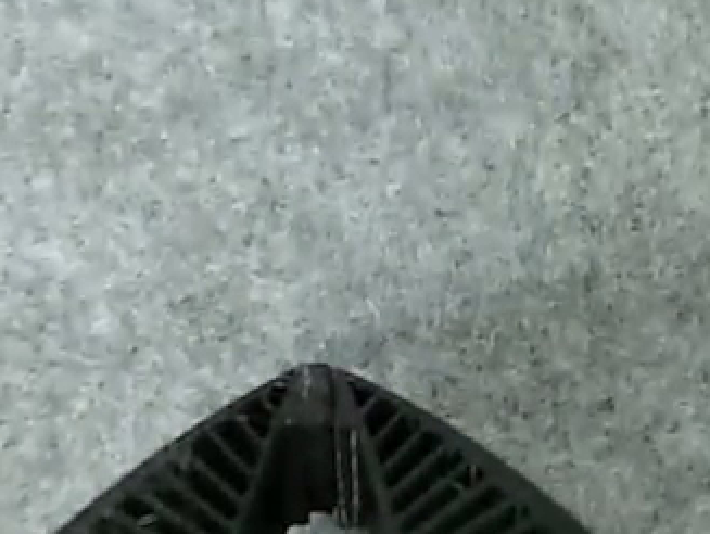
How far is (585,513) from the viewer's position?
0.124 metres

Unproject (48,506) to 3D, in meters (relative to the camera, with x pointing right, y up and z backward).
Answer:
(-0.039, -0.031, -0.129)

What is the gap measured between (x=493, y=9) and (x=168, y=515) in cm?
7.3

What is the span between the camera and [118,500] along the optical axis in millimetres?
101

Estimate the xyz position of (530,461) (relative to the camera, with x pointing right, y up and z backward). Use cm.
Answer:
(2.2, -2.4, -12.5)

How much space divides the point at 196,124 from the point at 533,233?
0.150 ft

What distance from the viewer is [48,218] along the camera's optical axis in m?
0.129

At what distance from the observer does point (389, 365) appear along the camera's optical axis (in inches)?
4.96

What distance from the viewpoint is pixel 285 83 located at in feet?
0.419

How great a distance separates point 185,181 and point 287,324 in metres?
0.023

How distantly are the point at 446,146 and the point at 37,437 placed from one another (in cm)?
6.5

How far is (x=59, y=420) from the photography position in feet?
0.423

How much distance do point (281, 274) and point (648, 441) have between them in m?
0.051

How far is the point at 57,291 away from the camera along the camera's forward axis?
0.129 meters

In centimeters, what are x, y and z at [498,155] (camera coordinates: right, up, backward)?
(1.8, 1.4, -12.5)

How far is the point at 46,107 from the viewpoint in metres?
0.129

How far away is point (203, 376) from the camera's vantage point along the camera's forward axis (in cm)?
12.8
